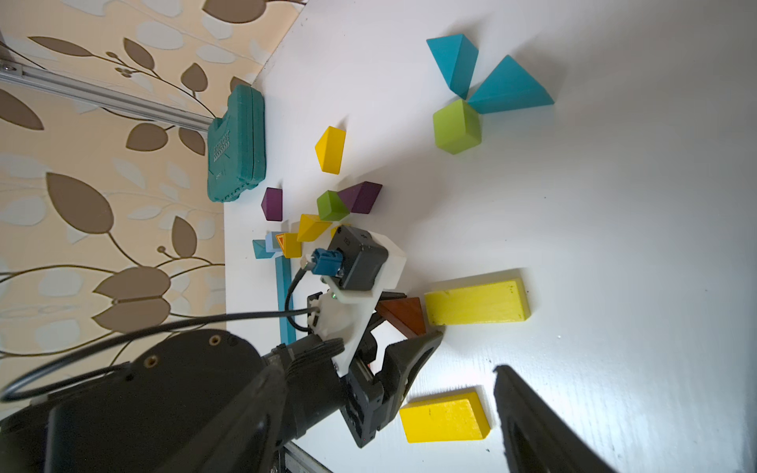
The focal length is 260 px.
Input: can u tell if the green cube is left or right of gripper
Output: Right.
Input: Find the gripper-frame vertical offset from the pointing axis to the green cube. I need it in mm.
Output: Up 62 mm.
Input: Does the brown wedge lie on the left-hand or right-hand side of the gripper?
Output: Right.
